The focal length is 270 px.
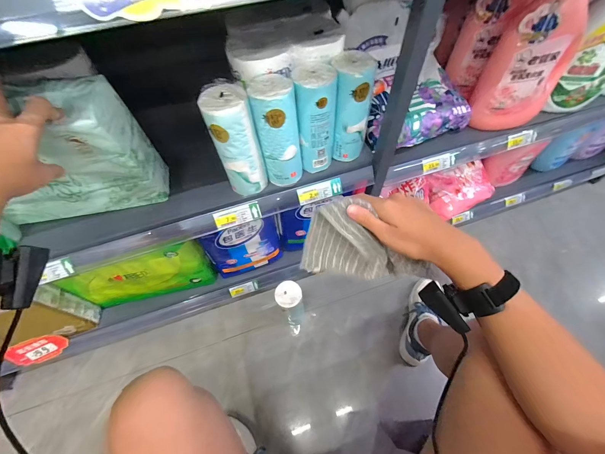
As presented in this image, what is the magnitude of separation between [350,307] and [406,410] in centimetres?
33.1

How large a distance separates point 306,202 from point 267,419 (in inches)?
23.57

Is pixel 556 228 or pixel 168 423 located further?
pixel 556 228

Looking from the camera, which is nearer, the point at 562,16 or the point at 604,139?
the point at 562,16

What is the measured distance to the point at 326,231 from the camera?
0.411 metres

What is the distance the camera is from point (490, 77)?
616 mm

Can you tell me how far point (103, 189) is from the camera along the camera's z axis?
0.509m

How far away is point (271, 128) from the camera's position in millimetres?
459

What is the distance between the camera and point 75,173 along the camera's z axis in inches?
18.06

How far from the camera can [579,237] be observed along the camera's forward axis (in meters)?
1.046

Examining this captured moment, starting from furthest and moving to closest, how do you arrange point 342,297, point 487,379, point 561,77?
1. point 342,297
2. point 561,77
3. point 487,379

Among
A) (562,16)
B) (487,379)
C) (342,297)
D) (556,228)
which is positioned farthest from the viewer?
(556,228)

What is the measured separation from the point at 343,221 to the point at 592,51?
0.779 m

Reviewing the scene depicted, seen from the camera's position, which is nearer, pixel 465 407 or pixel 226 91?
pixel 465 407

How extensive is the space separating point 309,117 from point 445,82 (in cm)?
42.3

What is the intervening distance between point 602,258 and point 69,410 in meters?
1.837

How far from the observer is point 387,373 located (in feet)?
2.649

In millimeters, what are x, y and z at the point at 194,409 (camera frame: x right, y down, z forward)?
(-160, 271, 398)

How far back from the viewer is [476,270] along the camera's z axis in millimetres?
319

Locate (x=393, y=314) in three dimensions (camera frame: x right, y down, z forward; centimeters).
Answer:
(28.6, 27.4, 84.0)

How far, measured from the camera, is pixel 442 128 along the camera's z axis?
65.4 cm

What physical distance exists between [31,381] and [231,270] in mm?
654

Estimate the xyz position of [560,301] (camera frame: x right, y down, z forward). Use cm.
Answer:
(94.6, 27.5, 98.3)
